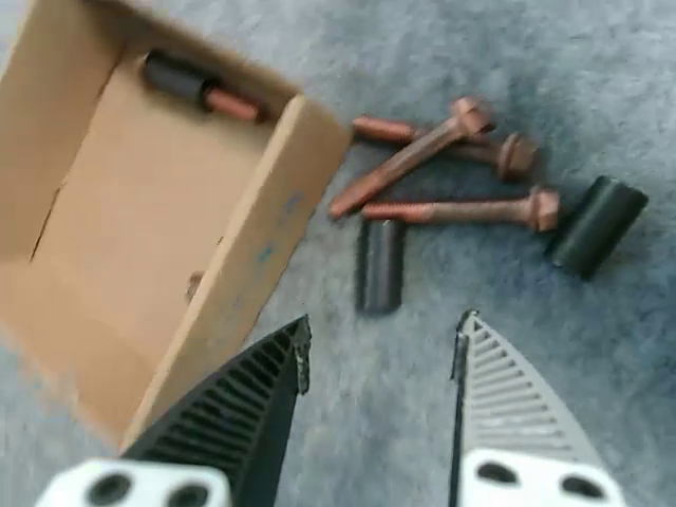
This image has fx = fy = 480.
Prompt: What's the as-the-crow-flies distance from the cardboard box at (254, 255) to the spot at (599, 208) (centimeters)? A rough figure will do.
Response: Somewhere around 13 cm.

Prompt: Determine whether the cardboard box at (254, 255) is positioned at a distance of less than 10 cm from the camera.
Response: nope

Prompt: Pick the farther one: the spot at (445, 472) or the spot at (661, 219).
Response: The spot at (445, 472) is deeper.

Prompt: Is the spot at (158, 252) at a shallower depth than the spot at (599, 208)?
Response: nope

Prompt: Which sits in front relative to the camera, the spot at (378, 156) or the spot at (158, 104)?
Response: Pretty sure it's the spot at (378, 156).

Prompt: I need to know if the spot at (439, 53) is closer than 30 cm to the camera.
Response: yep

